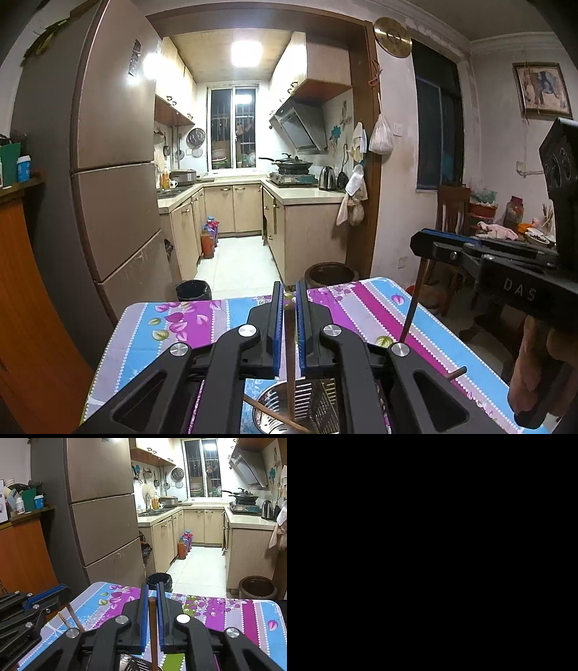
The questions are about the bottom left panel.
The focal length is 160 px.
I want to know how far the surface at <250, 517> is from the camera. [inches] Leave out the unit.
57.4
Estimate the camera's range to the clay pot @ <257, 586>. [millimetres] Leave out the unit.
1213
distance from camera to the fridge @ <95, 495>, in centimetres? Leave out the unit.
82.7
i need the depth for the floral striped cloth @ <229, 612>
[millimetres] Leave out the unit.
427
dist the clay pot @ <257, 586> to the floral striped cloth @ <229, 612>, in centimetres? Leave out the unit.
113.8
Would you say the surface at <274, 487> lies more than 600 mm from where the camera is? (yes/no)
Yes
